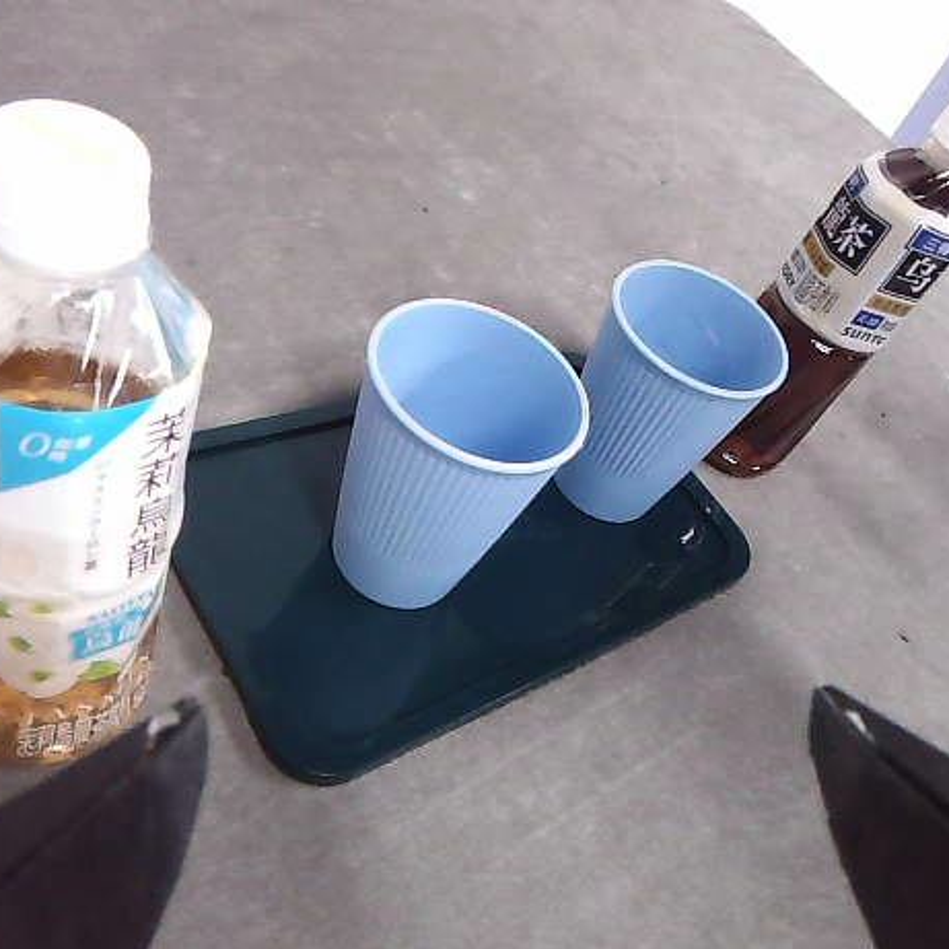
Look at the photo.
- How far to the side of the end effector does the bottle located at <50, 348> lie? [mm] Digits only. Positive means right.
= -95
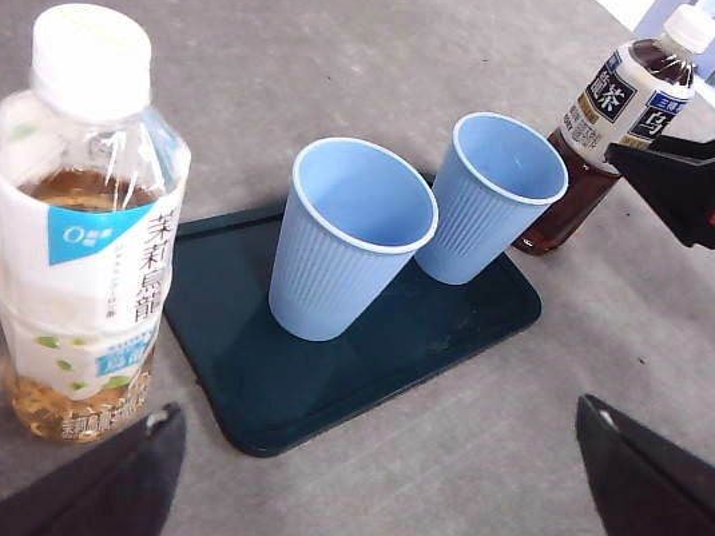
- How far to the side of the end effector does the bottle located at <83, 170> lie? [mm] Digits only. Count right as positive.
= -92
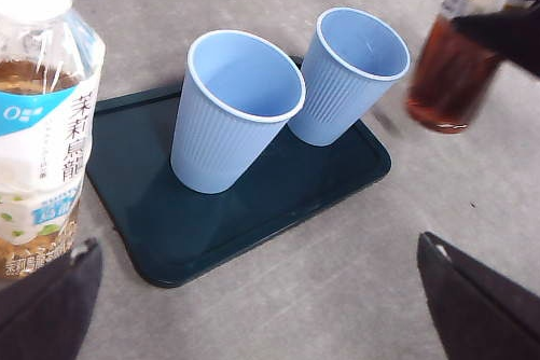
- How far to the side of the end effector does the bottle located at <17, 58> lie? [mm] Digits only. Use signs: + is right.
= -93
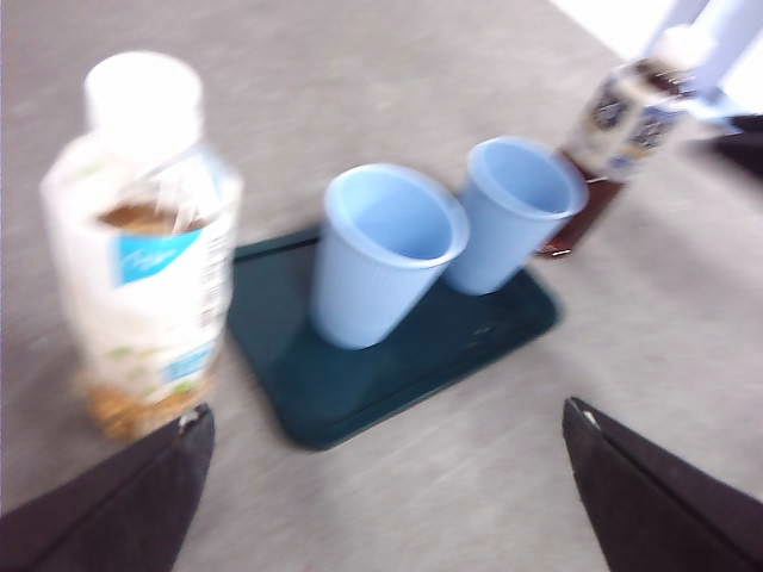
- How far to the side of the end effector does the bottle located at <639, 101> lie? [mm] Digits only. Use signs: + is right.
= 176
